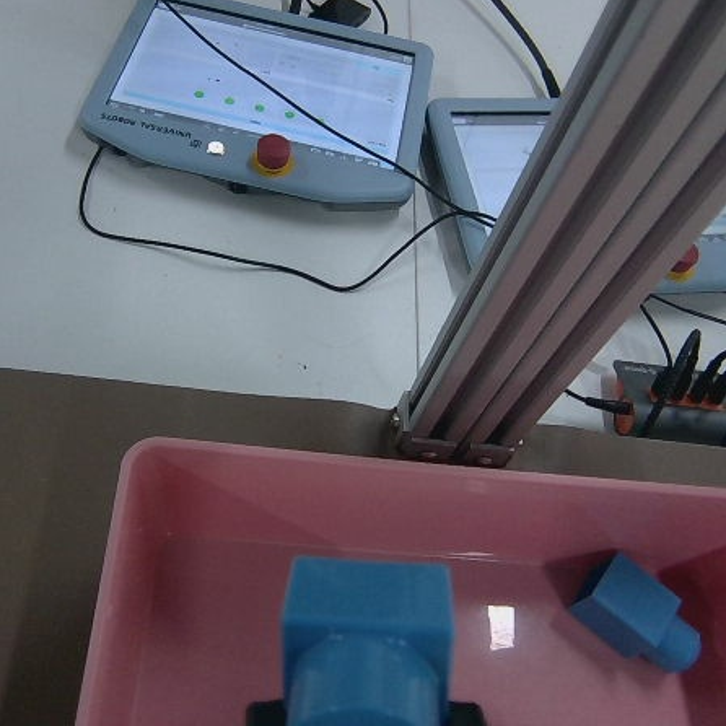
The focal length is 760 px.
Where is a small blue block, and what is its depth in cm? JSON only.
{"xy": [627, 607], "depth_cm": 37.8}
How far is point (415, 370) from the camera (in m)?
0.602
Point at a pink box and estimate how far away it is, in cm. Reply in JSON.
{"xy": [210, 518], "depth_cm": 38.1}
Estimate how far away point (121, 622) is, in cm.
31.4
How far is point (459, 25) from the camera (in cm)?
85.2
